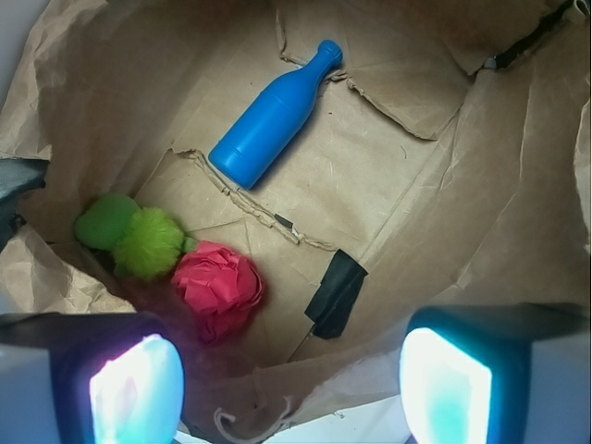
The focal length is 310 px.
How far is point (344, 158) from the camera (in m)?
0.206
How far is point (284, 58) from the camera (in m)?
0.209
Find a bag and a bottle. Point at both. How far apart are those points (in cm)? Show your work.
Bag: pixel (518, 166), depth ≈ 13.7 cm
Bottle: pixel (271, 116), depth ≈ 18.4 cm
Offset in the image plane ≈ 12.5 cm
Depth offset = 18.4 - 13.7 = 4.7 cm
Distance = √(offset in the image plane² + depth offset²) = √(12.5² + 4.7²) = 13.4 cm
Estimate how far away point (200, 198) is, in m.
0.210
